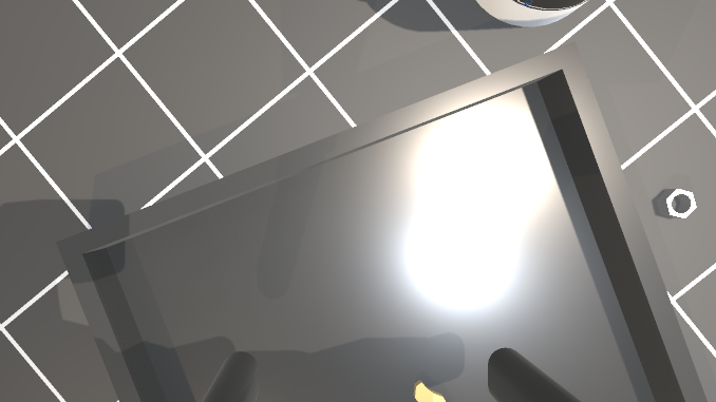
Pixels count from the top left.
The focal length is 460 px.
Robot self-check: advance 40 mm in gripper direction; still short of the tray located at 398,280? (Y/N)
N
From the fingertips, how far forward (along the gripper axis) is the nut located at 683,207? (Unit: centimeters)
2.6 cm
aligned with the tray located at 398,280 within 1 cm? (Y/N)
N
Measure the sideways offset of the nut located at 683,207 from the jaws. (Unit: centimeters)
11.5 cm right
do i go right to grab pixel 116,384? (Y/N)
N
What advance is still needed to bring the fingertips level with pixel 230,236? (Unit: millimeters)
24 mm
